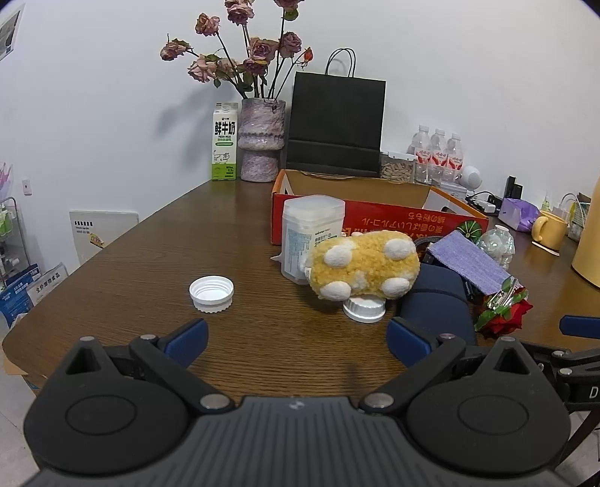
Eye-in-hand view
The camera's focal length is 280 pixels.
- What's the distance to the plush toy near (364, 268) from the camera position in metres?
- approximately 0.228 metres
- Depth estimate for pixel (478, 120), please. (in metres)
- approximately 0.739 metres
- In terms of distance to the camera, which is greater: pixel (146, 456) or the white cap near (364, 309)?
- the white cap near (364, 309)
- Which is at a greater distance from the camera, pixel (98, 156) or pixel (448, 276)?
- pixel (98, 156)
- At what distance from the camera does pixel (382, 328) appear in metres?
- approximately 0.234 metres
- For this image, determine the depth of pixel (98, 265). (in metres)
- approximately 0.291 metres
- What depth does the camera see pixel (463, 48) at in metres?
- approximately 0.638 metres
- Say how far the plush toy near (364, 268) is from the white cap near (364, 309). (in metres)
- approximately 0.039 metres
